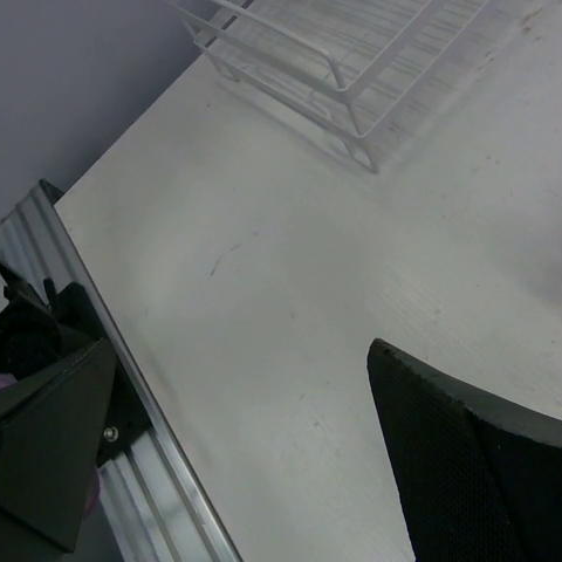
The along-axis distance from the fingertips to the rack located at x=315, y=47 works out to 0.234 m.
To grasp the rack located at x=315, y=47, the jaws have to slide right.
